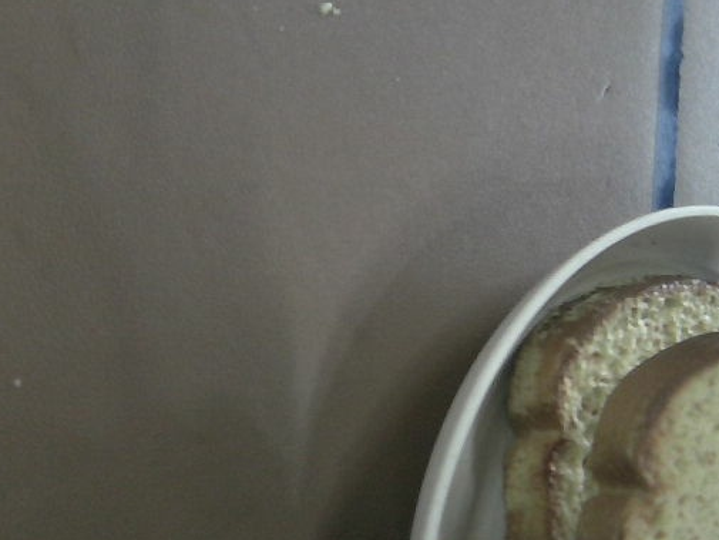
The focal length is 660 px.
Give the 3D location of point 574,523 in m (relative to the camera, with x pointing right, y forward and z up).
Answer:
(0.049, 0.150, -0.057)

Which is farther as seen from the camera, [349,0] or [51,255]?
[349,0]

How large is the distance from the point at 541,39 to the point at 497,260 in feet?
0.217

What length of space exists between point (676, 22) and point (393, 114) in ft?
0.382

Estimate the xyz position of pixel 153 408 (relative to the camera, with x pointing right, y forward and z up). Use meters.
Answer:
(-0.044, 0.143, -0.030)

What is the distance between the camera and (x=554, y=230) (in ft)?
0.635

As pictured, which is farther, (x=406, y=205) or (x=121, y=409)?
(x=406, y=205)

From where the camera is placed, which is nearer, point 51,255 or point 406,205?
point 51,255

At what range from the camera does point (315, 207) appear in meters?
0.160

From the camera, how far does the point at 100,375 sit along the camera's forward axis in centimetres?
13.8

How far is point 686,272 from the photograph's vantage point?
199 millimetres

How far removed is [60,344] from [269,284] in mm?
46

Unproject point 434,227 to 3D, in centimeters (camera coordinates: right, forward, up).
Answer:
(2.0, 17.5, 1.1)

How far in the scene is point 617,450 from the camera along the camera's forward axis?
0.142 m

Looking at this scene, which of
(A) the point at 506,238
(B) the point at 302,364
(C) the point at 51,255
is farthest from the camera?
(A) the point at 506,238

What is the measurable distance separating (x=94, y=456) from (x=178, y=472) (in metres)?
0.018

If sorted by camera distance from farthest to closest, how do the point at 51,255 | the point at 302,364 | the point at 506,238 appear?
1. the point at 506,238
2. the point at 302,364
3. the point at 51,255

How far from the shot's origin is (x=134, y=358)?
0.141 m

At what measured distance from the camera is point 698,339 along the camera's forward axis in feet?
0.502

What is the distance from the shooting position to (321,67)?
160 millimetres

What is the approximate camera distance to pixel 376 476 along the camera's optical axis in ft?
0.549

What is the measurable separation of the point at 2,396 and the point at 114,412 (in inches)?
0.84

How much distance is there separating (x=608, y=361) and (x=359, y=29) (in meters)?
0.103
